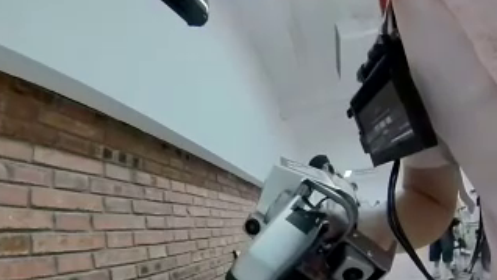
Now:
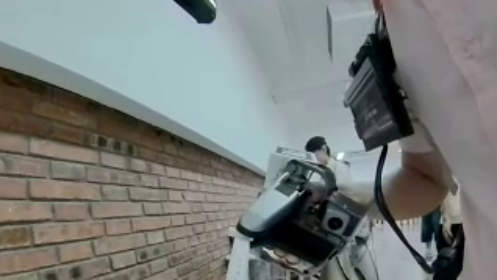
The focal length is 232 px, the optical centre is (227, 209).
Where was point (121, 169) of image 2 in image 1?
[125, 182]
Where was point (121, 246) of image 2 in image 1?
[121, 259]
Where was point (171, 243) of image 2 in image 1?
[173, 258]
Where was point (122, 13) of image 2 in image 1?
[131, 26]
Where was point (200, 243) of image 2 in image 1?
[203, 259]
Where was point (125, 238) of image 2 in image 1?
[126, 251]
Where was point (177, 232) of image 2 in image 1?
[180, 247]
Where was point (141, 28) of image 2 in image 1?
[150, 42]
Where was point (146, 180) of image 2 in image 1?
[150, 194]
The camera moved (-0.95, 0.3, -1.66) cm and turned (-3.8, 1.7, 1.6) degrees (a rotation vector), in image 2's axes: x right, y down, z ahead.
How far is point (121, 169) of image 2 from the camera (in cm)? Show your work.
In image 1: (125, 182)
Lens distortion: too large to triangulate
Depth ~ 80.7 cm
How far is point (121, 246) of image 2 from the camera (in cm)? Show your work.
In image 1: (121, 259)
Lens distortion: too large to triangulate
Depth ~ 77.0 cm
